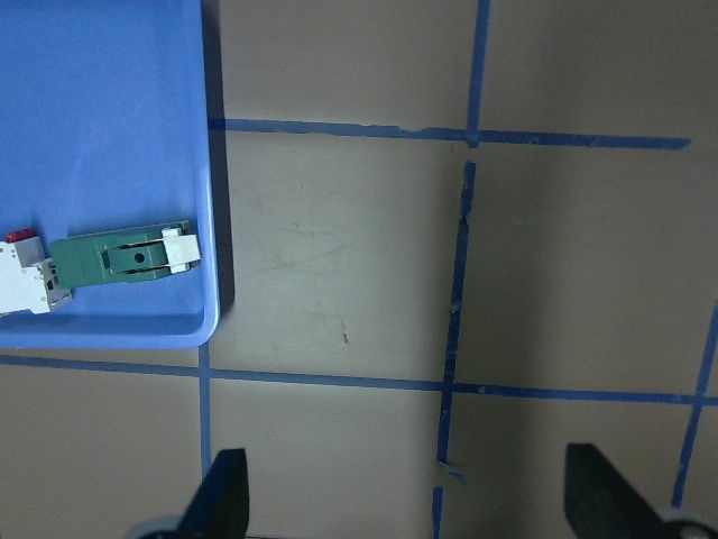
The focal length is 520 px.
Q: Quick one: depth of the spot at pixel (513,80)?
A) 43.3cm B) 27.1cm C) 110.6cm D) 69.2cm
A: A
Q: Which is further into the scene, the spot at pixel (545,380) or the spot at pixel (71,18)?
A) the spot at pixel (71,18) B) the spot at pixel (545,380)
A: B
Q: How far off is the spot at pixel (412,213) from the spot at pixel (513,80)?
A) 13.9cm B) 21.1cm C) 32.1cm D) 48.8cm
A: A
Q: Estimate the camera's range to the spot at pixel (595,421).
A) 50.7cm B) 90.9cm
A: A
